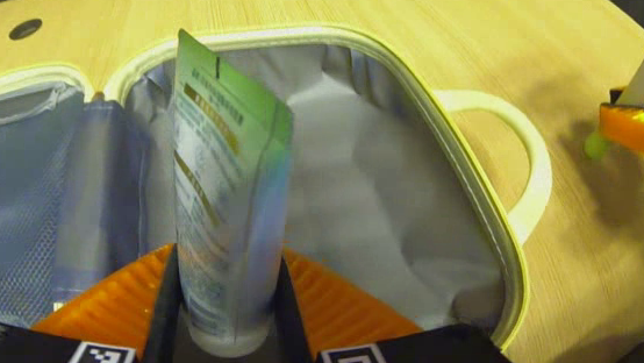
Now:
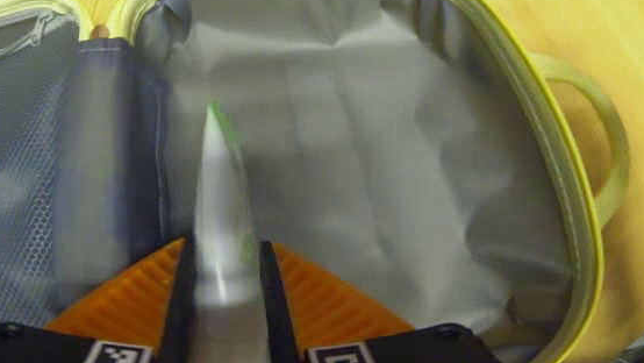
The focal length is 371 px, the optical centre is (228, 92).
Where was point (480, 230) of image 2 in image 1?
[413, 246]
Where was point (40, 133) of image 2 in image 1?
[53, 173]
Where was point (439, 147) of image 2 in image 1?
[374, 179]
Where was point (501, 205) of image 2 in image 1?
[430, 224]
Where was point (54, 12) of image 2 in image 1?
[66, 84]
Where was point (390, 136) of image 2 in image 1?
[330, 172]
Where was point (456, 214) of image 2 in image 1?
[391, 233]
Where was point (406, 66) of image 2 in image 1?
[344, 116]
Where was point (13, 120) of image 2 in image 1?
[32, 164]
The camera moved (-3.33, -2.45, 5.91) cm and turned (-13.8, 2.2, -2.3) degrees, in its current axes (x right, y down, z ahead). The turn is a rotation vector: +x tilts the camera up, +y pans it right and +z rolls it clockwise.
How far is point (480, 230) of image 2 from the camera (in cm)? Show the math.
In image 1: (413, 246)
Lens distortion: too large to triangulate
Estimated depth ≈ 15.2 cm
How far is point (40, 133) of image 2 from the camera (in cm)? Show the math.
In image 1: (53, 173)
Lens distortion: too large to triangulate
Estimated depth ≈ 19.2 cm
